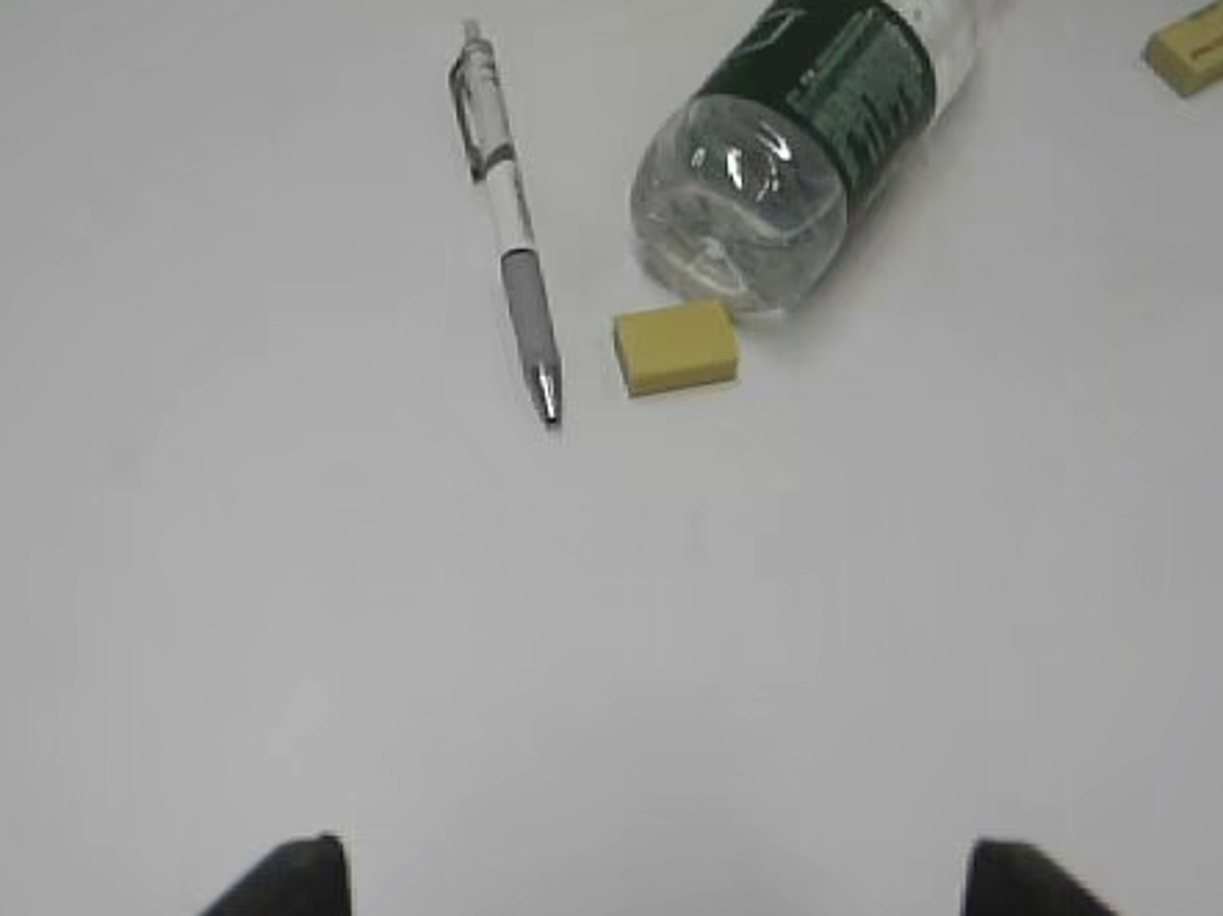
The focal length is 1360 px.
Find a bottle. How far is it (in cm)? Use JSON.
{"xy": [753, 181], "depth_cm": 35.8}
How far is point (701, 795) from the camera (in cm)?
33.4
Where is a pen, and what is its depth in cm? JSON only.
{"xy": [477, 98], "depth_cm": 41.5}
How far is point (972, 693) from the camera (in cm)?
35.0
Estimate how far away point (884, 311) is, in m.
0.40
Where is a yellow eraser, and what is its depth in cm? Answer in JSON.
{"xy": [668, 347], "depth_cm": 37.7}
